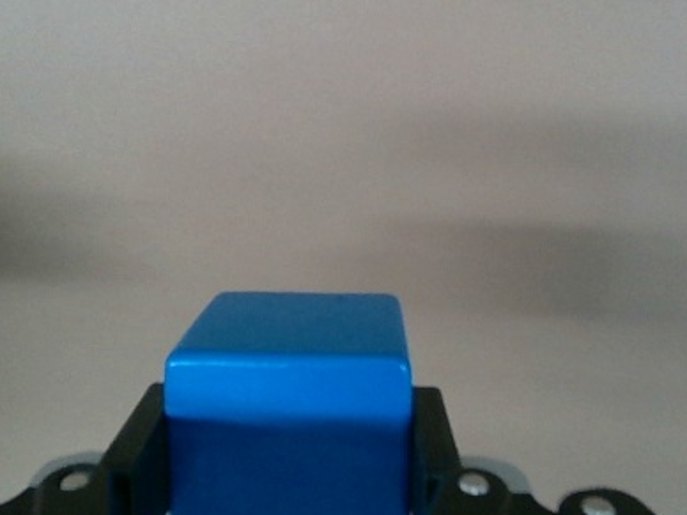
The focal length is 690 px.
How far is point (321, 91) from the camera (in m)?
0.39
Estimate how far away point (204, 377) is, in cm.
13.6
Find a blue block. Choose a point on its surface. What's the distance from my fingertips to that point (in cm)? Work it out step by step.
Where the fingertips would meet: pixel (299, 423), depth ≈ 16.4 cm
Blue block: pixel (287, 388), depth ≈ 13.6 cm
Forward = object depth − fingertip depth = 13.6 − 16.4 = -2.8 cm
Right of the fingertips ≈ 0.0 cm
Down from the fingertips ≈ -1.7 cm
Distance = √(forward² + right² + down²) = √((-2.8)² + 0.0² + (-1.7)²) = 3.3 cm
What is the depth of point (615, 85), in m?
0.38
